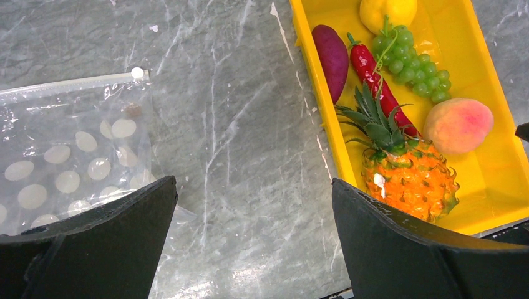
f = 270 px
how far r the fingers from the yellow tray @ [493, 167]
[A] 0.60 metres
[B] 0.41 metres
B

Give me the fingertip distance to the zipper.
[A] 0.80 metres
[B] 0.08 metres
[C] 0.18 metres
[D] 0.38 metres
D

